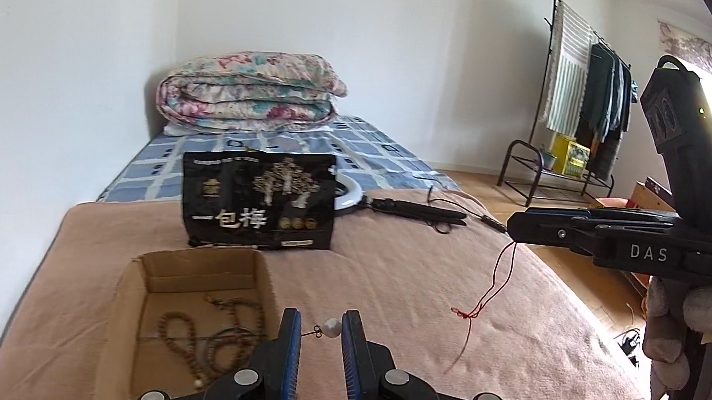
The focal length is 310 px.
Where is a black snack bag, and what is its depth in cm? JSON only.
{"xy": [250, 198], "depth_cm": 44.9}
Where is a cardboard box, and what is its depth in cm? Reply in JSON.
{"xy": [159, 283], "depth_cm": 35.8}
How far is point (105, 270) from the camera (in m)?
0.39
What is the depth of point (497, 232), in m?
0.61
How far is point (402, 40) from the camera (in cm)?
145.6
